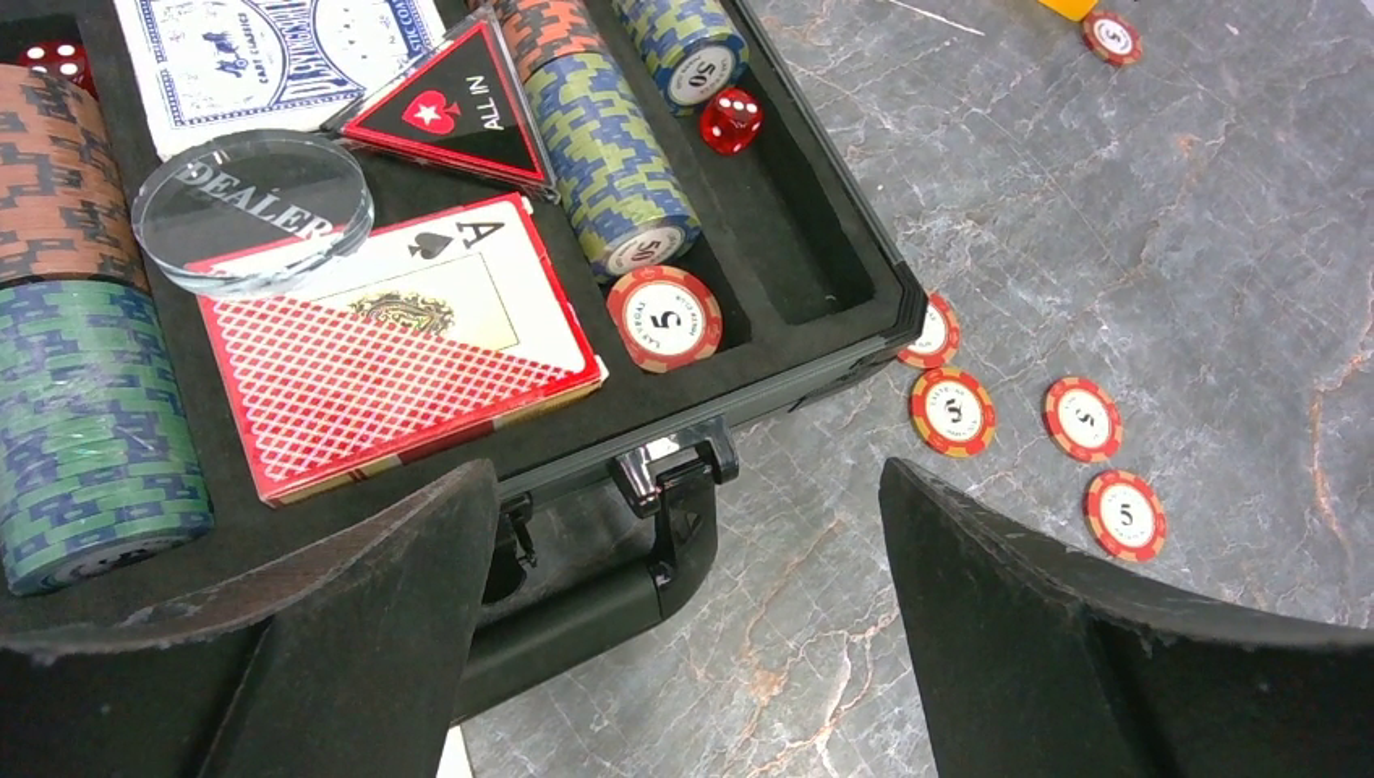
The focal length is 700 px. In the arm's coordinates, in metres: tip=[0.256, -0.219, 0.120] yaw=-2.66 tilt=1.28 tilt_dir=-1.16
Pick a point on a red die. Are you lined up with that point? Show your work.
Red die: pixel (731, 117)
Going straight down, the gripper lands at: (622, 558)
Gap right in the image ≈ 0.028 m
Gap up in the image ≈ 0.156 m
Image right, in the arm's axes = (cos(yaw), sin(yaw)) = (cos(-2.66), sin(-2.66)) = (-0.886, -0.463)
Image up, in the arm's axes = (-sin(yaw), cos(yaw)) = (0.463, -0.886)
Move = gap right · image right + gap up · image up = 0.028 · (-0.886, -0.463) + 0.156 · (0.463, -0.886) = (0.047, -0.151) m
New position = tip + move = (0.256, -0.219) + (0.047, -0.151) = (0.303, -0.370) m
Length of the move = √(0.047² + (-0.151)²) = 0.158 m
Lined up (within 0.02 m)? 0.158 ≥ 0.02, so no
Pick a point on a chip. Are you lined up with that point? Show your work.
Chip: pixel (1123, 509)
Going straight down, the gripper lands at: (622, 558)
Gap right in the image ≈ 0.216 m
Gap up in the image ≈ 0.026 m
Image right, in the arm's axes = (cos(yaw), sin(yaw)) = (cos(-2.66), sin(-2.66)) = (-0.886, -0.463)
Image up, in the arm's axes = (-sin(yaw), cos(yaw)) = (0.463, -0.886)
Move = gap right · image right + gap up · image up = 0.216 · (-0.886, -0.463) + 0.026 · (0.463, -0.886) = (-0.179, -0.123) m
New position = tip + move = (0.256, -0.219) + (-0.179, -0.123) = (0.077, -0.342) m
Length of the move = √((-0.179)² + (-0.123)²) = 0.217 m
Lined up (within 0.02 m)? 0.217 ≥ 0.02, so no
